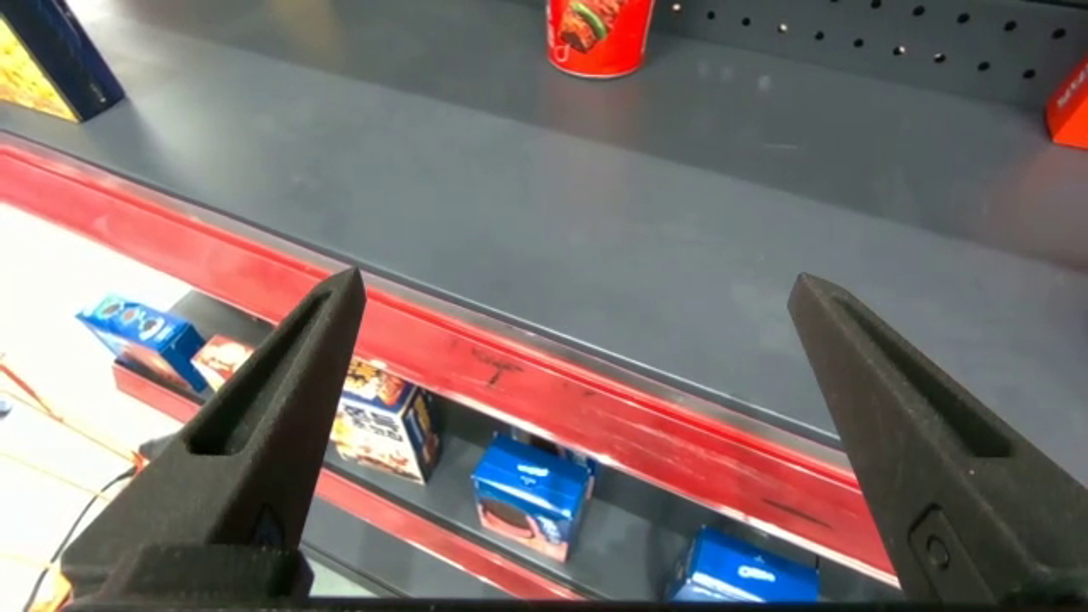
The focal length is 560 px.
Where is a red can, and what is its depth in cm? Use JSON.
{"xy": [599, 28], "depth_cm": 35.9}
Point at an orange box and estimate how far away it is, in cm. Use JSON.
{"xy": [1066, 109], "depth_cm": 35.2}
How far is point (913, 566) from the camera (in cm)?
8.3
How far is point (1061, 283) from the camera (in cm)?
28.1
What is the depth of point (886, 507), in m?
0.09
